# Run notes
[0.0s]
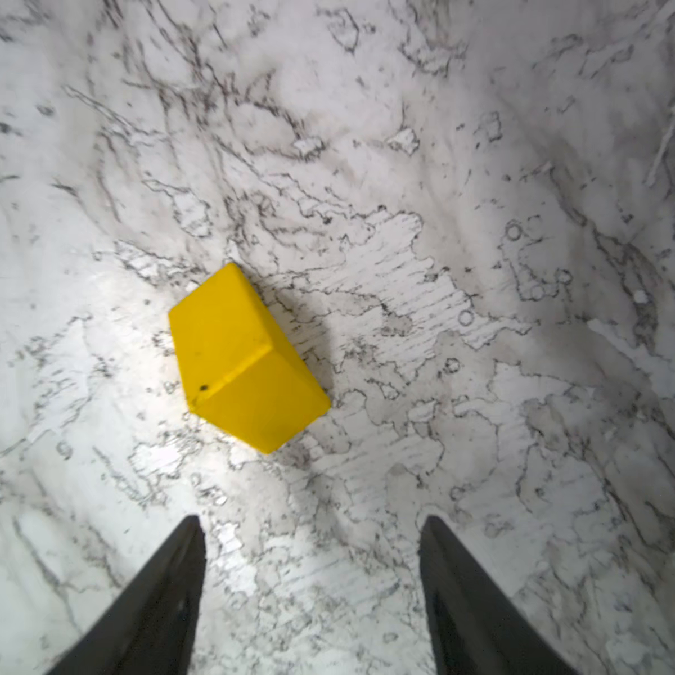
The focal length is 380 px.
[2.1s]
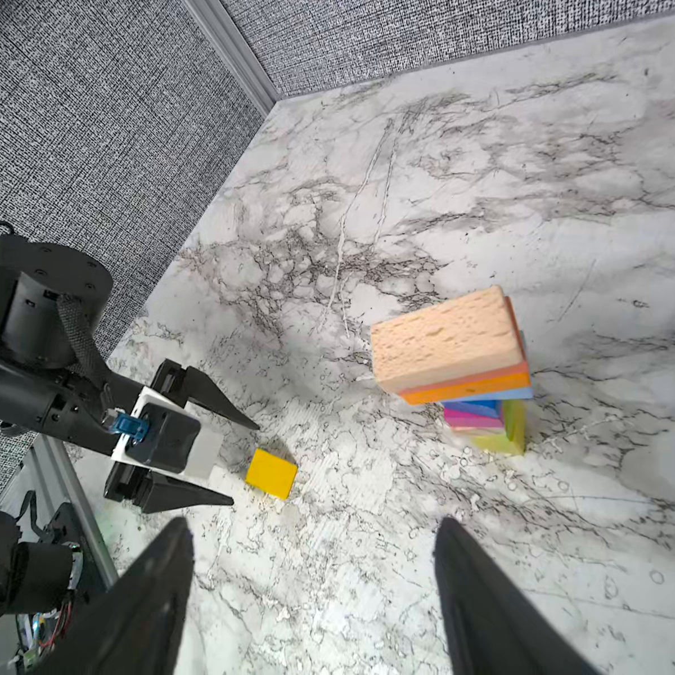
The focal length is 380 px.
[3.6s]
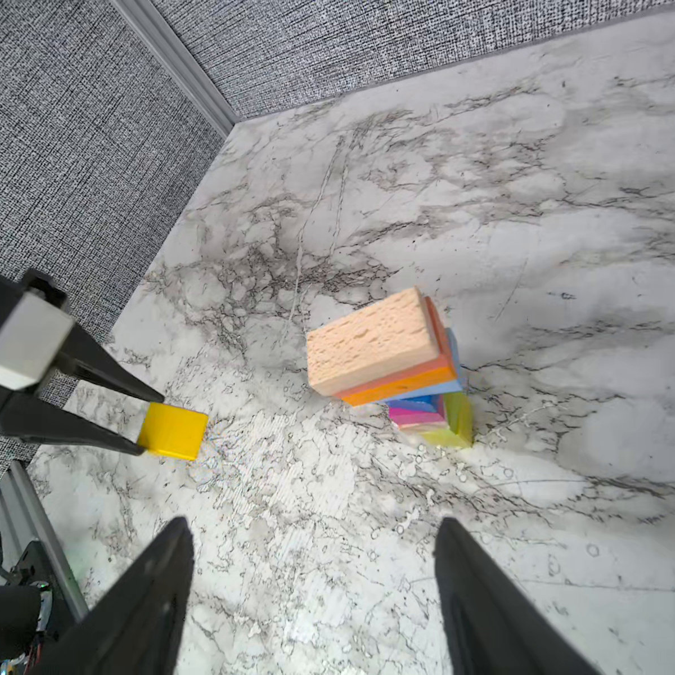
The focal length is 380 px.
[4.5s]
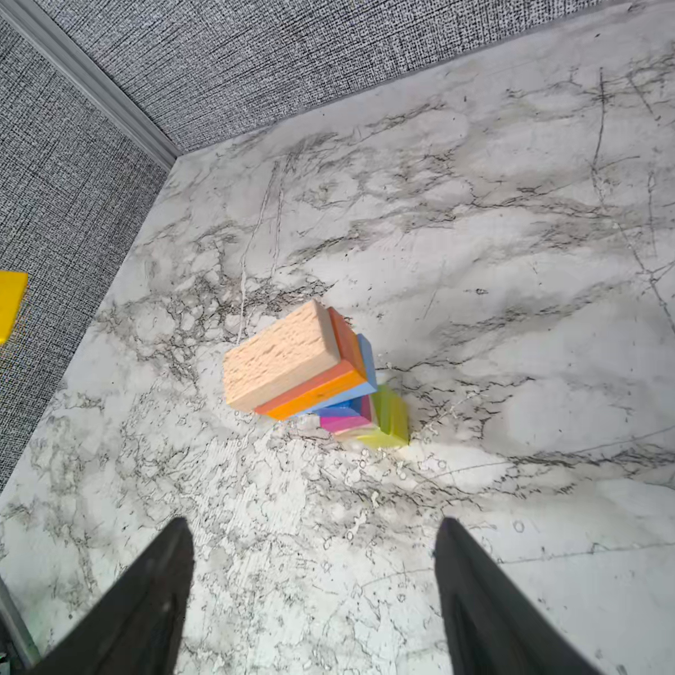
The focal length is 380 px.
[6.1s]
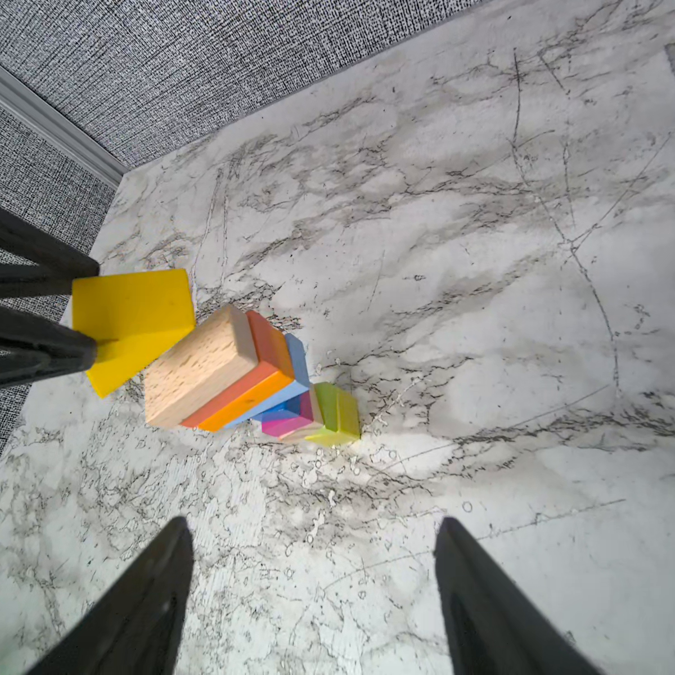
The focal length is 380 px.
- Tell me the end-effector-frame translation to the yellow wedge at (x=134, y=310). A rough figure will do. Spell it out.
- Six centimetres left, three centimetres up and six centimetres forward
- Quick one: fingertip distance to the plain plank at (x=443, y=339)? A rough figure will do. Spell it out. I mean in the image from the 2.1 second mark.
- Ten centimetres
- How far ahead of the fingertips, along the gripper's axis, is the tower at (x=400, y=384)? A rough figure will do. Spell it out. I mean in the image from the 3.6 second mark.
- Nine centimetres
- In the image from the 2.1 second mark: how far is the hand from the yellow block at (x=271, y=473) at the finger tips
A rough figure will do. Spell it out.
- Twenty-six centimetres
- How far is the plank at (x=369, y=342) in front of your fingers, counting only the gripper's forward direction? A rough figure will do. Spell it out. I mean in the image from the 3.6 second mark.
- Nine centimetres
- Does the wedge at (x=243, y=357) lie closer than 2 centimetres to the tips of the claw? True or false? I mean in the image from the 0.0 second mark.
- False
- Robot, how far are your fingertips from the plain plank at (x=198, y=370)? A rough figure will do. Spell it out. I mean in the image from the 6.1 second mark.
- Nine centimetres
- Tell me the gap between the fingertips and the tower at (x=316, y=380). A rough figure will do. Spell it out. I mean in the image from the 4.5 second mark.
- Nine centimetres
